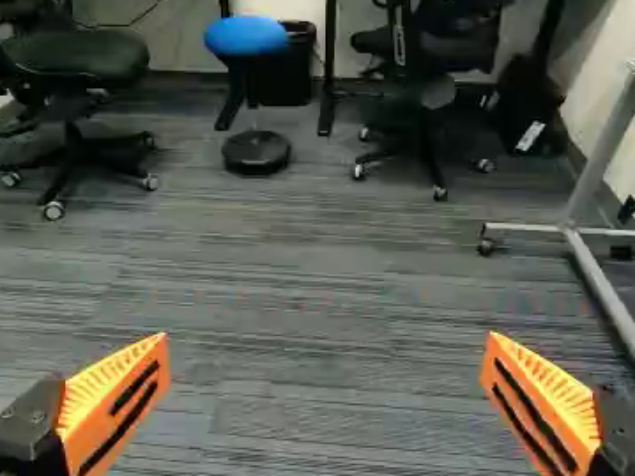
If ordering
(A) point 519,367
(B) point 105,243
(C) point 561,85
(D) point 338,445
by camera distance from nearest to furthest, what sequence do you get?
(A) point 519,367 < (D) point 338,445 < (B) point 105,243 < (C) point 561,85

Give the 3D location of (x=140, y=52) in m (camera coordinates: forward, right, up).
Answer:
(1.600, -0.667, 0.698)

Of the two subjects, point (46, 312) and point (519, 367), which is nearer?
point (519, 367)

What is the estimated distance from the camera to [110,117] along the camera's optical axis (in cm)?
236.6

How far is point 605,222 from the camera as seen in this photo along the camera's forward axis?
1.651m

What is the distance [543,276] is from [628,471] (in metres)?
1.507

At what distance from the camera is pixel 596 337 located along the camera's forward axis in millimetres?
1258

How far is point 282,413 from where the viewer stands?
3.456 ft

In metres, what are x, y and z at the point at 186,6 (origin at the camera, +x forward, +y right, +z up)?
(2.436, -0.750, 1.320)

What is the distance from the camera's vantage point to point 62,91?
1.467 metres

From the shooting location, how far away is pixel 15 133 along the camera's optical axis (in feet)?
6.942

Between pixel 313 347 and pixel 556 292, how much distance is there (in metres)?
0.826

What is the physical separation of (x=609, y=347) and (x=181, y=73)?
2.631 metres

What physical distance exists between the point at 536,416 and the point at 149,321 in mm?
1284

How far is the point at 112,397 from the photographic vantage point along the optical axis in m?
0.142

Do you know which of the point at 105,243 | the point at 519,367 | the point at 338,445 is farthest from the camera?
the point at 105,243

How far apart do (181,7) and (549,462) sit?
9.278ft

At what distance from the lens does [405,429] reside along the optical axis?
3.376 feet

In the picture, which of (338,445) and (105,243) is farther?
(105,243)

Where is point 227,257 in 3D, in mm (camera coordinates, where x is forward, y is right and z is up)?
(1493, -322, -68)

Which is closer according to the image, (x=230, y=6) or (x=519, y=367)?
(x=519, y=367)

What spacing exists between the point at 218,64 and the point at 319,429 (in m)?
2.324

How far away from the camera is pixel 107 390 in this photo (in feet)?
0.456
